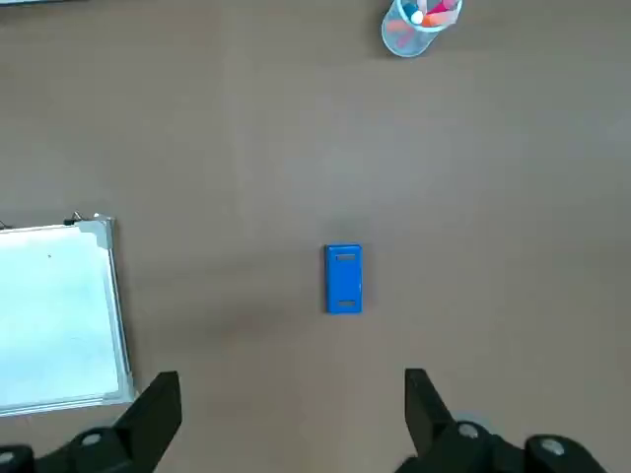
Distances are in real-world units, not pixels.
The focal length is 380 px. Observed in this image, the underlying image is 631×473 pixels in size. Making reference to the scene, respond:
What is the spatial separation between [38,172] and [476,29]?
0.719 m

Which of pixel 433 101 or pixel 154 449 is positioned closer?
pixel 154 449

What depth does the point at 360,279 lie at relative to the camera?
597 mm

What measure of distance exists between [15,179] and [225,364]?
1.425 ft

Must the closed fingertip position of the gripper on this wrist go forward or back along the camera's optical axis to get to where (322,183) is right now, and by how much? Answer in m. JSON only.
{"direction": "forward", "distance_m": 0.452}

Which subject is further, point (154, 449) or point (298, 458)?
point (298, 458)

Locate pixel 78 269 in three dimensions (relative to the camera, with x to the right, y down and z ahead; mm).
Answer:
(-371, 49, 589)

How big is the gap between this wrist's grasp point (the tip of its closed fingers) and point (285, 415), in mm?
542

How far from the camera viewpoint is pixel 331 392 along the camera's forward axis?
2.096 ft

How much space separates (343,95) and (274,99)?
108mm

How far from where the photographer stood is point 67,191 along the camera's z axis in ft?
1.931

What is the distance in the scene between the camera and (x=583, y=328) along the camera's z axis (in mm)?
651

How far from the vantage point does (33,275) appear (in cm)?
58.7

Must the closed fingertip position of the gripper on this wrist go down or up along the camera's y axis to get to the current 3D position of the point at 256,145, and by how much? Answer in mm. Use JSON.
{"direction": "up", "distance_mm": 200}

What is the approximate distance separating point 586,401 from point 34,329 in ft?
3.055

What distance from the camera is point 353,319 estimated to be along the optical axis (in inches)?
24.78

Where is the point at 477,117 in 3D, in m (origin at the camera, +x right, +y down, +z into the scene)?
(0.259, -0.194, 0.611)

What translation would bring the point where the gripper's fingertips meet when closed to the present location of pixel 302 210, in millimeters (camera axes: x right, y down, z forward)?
(-15, -99, 454)

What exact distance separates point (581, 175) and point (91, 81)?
79.5cm

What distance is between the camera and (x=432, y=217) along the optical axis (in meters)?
0.621

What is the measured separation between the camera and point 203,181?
0.598 meters

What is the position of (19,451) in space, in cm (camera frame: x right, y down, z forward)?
(-7.3, 5.3, 9.4)

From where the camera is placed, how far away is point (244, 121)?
0.593 m

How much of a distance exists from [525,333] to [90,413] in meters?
0.739

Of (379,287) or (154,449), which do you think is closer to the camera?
(154,449)
